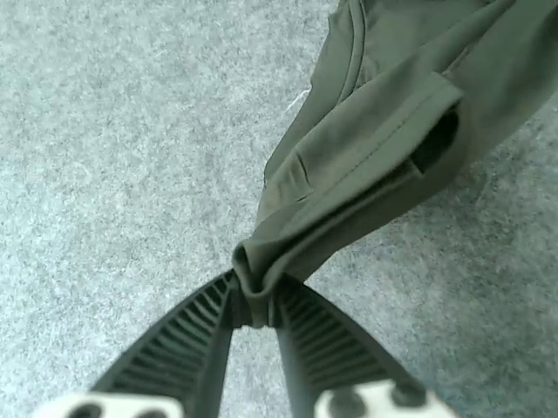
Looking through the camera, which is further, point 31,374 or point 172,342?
point 31,374

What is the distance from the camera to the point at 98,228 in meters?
0.313

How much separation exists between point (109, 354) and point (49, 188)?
0.147 meters

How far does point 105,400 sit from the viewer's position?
74 mm

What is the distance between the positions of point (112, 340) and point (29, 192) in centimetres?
14.9

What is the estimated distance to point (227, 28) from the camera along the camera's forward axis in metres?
0.302

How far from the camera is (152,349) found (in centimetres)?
9.2

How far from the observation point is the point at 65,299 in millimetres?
315

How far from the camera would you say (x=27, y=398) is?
0.314m

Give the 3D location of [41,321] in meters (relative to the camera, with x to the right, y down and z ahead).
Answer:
(-0.191, 0.091, 0.319)

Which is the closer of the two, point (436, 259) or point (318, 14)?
point (436, 259)

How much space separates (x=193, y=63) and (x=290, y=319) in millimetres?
256

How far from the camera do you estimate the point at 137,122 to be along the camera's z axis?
1.033 ft

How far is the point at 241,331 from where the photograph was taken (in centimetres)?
27.1

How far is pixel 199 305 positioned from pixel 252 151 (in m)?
0.188

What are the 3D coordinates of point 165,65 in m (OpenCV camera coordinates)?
(-0.089, -0.114, 0.313)

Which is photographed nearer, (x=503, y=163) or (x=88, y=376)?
(x=503, y=163)
